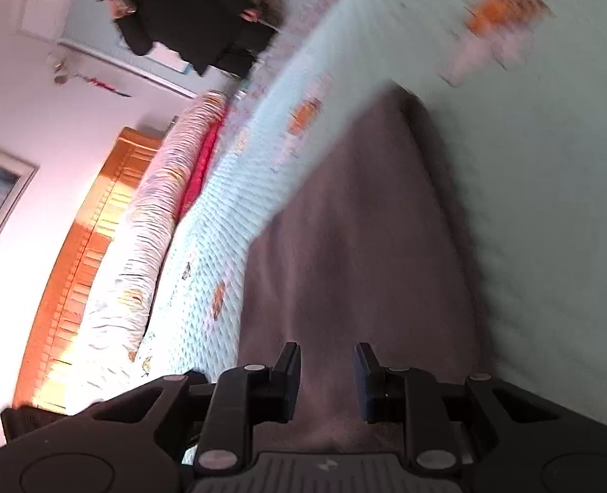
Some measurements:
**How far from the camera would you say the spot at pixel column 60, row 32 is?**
2.07 metres.

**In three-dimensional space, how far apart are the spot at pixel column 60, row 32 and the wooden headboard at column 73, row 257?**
2.01 metres.

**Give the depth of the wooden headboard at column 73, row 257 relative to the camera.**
1.46 metres.

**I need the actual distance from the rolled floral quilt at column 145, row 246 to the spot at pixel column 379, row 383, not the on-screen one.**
1.25 metres.

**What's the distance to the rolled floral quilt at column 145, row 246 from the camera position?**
1.21 metres.

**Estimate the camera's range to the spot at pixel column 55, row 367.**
1.18 metres.

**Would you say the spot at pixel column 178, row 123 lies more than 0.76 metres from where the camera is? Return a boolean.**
True

